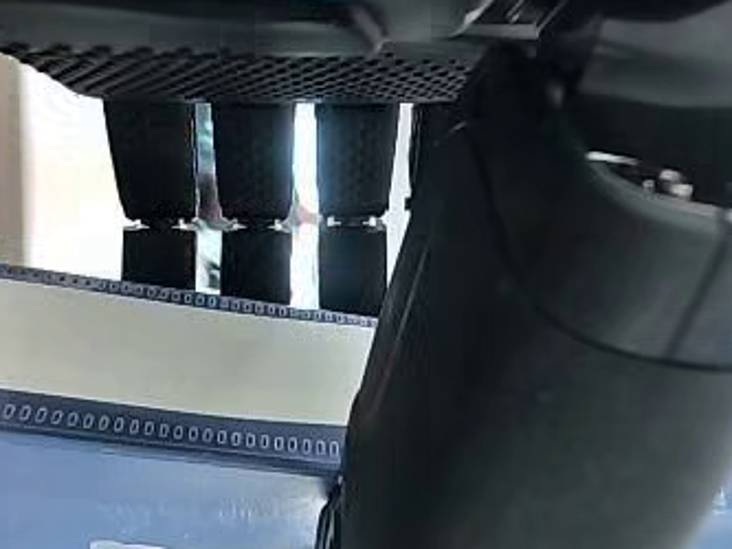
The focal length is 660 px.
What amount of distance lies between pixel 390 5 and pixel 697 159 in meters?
0.029

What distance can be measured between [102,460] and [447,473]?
0.186 feet

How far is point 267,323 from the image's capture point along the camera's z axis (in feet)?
0.379

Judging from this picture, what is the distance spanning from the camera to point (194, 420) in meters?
0.099

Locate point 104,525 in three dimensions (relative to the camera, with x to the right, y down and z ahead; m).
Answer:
(-0.043, 0.041, 0.108)

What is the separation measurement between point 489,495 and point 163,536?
0.195ft

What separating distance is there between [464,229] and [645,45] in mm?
21

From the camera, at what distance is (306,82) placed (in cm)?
9.9

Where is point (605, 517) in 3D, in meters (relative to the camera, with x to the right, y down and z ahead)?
(0.023, 0.024, 0.069)

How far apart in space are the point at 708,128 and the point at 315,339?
0.072 metres

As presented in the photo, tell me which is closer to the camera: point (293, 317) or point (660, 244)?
point (660, 244)

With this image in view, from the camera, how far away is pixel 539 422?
0.213 feet

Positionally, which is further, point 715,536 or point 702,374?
point 715,536

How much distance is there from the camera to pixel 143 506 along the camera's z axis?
0.104m

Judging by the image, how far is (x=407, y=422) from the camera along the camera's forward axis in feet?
0.246

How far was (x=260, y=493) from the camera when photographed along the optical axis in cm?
9.9

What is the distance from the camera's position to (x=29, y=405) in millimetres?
100

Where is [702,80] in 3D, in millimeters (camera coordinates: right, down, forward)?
(27, -16, 54)

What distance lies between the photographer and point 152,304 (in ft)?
0.373

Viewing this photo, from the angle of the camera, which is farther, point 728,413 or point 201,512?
point 201,512

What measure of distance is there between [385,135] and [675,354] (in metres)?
0.082
